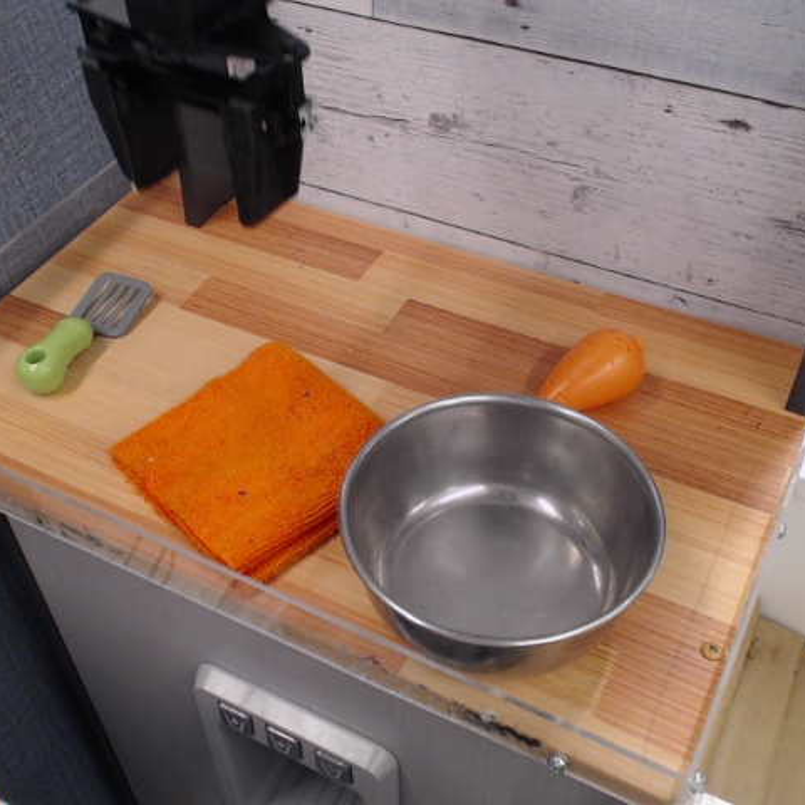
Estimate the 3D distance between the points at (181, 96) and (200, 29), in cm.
3.0
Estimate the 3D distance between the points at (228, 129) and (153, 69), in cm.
4.4
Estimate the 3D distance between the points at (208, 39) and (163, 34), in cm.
1.6
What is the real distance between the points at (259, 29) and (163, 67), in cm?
4.5
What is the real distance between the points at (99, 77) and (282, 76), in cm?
7.7
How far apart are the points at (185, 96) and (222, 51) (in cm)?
3.4
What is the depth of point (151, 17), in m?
0.332
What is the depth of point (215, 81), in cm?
34.9
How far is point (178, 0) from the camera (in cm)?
32.2
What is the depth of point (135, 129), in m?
0.380
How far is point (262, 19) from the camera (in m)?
0.340
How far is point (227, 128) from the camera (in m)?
0.339
